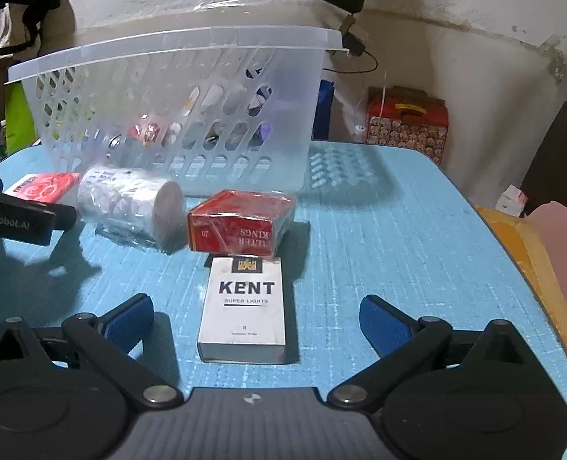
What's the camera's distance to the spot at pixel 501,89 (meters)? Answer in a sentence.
In camera coordinates, the spot at pixel 501,89 has a depth of 0.814 m.
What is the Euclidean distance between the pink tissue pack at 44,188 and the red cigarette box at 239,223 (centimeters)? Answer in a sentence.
Between the pink tissue pack at 44,188 and the red cigarette box at 239,223, the distance is 17.0 cm.
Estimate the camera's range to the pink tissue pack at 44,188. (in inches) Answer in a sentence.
The pink tissue pack at 44,188 has a depth from the camera of 7.9 in.
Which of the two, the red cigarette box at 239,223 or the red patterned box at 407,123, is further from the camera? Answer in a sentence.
Of the red cigarette box at 239,223 and the red patterned box at 407,123, the camera is farther from the red patterned box.
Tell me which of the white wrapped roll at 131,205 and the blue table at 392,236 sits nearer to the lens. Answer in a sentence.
Checking the white wrapped roll at 131,205 against the blue table at 392,236, the one with less depth is the white wrapped roll.
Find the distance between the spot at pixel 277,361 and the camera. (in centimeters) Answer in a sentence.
From where the picture was taken, the spot at pixel 277,361 is about 12.9 cm away.
